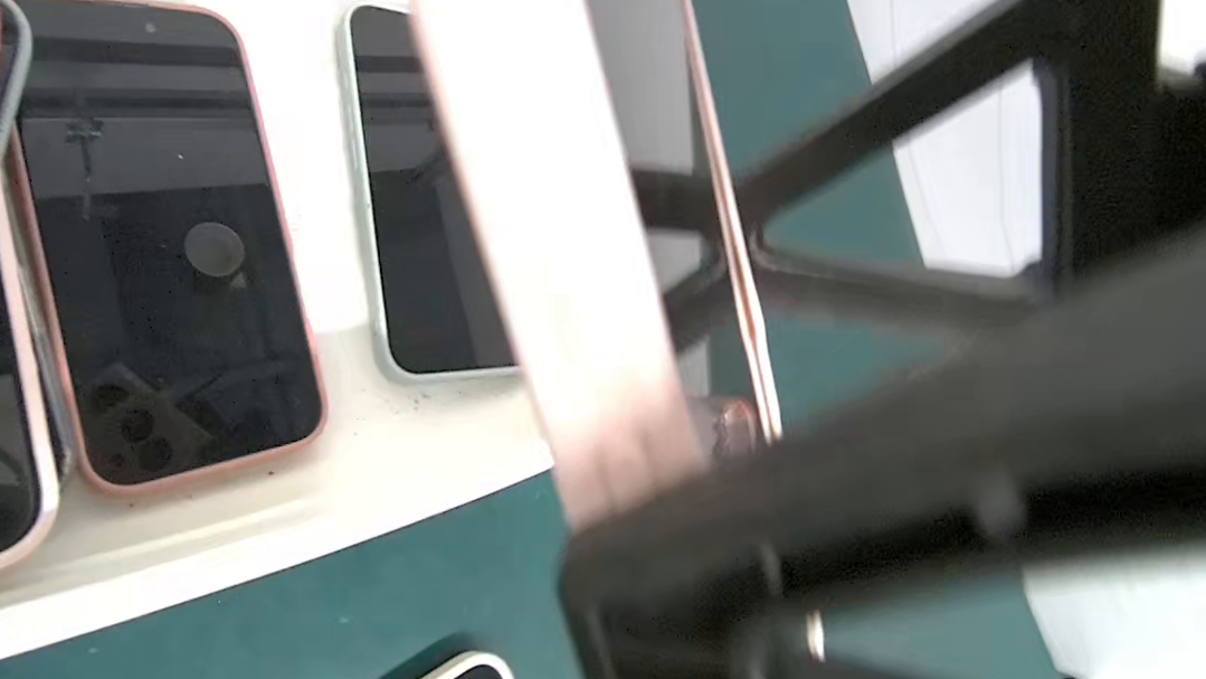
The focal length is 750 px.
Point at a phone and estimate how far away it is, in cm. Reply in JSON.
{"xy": [178, 324], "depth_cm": 23.5}
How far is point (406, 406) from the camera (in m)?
0.287
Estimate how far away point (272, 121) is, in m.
0.278
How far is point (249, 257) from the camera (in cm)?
25.5
